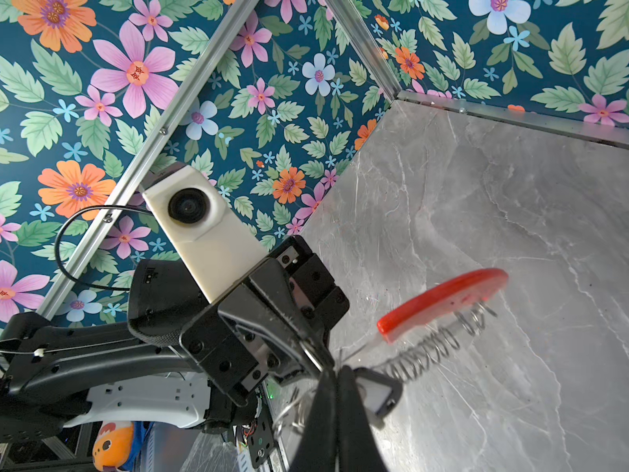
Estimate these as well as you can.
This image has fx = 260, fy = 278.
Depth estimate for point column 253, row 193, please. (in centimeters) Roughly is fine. 73 centimeters, roughly.
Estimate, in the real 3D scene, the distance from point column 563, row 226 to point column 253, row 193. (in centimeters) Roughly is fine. Close to 65 centimeters.
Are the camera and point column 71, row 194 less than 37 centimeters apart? No.
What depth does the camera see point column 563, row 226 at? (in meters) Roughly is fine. I'd estimate 0.34 meters.
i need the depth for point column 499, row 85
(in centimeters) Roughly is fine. Depth: 45 centimeters.
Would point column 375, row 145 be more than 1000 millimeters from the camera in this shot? No.
